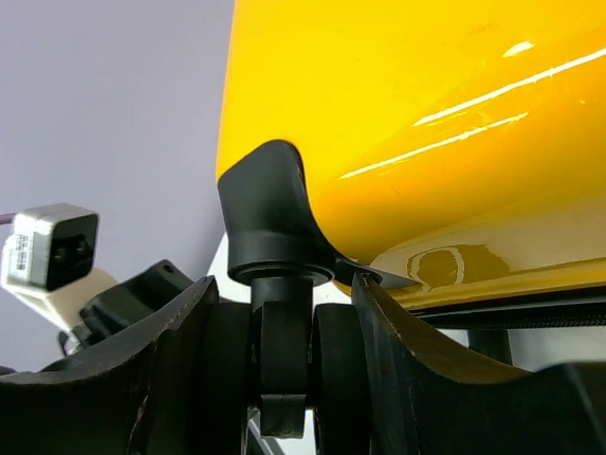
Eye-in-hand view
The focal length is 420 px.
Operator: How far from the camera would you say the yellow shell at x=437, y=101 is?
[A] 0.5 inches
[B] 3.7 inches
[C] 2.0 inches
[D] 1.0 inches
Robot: B
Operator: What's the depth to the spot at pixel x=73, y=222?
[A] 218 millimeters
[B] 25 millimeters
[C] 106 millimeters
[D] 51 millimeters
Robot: A
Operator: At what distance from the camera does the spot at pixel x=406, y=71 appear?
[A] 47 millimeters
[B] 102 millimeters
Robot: B
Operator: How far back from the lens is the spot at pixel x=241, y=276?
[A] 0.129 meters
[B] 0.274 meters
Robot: A
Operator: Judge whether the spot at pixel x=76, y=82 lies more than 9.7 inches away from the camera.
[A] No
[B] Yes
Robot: B
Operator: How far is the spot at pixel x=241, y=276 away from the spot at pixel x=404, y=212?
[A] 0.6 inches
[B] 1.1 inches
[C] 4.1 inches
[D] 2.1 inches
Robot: D
